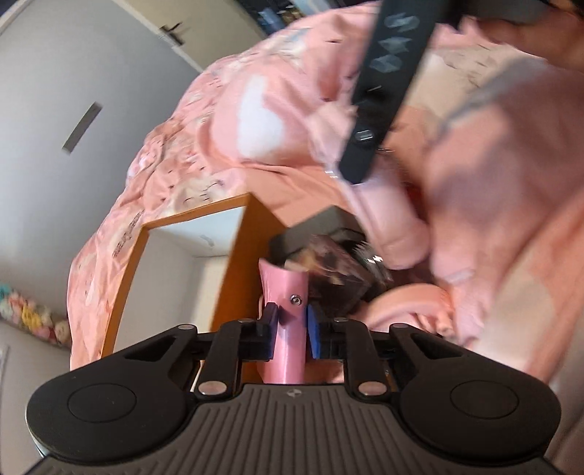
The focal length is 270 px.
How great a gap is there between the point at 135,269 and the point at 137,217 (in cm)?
43.3

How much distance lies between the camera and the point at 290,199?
1.142 ft

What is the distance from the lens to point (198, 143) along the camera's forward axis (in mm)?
546

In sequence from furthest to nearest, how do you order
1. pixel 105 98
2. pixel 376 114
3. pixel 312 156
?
pixel 105 98 > pixel 312 156 > pixel 376 114

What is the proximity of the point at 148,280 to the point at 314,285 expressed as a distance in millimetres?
275

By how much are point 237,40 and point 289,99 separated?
90.89 inches

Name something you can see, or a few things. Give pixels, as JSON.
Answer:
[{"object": "glossy pink pouch", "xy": [287, 311]}]

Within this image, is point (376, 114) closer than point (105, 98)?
Yes

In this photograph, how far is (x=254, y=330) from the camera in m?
0.105

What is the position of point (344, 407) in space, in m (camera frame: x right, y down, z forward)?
(0.011, 0.037, 0.053)

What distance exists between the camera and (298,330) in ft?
0.434

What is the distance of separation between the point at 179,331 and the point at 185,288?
324 millimetres

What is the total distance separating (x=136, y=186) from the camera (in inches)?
30.22

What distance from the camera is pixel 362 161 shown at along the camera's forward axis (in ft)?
0.349

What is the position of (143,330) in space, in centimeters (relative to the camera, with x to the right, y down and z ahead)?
(-20.9, 11.9, 32.7)

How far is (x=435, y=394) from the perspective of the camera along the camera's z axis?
53mm

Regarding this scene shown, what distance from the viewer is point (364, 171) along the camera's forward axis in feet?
0.357

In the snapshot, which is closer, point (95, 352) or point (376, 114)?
point (376, 114)
